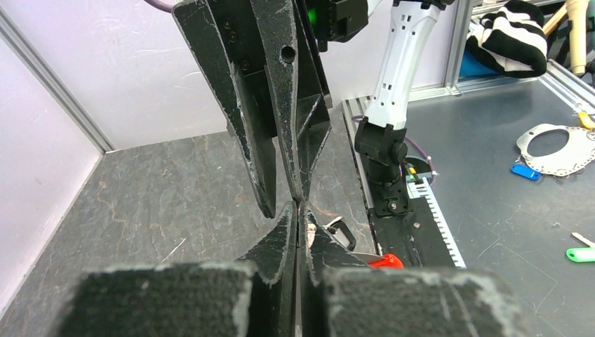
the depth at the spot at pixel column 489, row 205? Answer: 21.7 inches
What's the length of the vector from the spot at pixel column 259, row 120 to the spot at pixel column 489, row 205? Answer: 20.7 inches
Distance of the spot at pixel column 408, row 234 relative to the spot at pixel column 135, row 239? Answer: 21.7 inches
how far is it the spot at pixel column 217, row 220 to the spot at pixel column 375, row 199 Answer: 12.9 inches
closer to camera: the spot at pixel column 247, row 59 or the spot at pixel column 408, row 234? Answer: the spot at pixel column 247, row 59
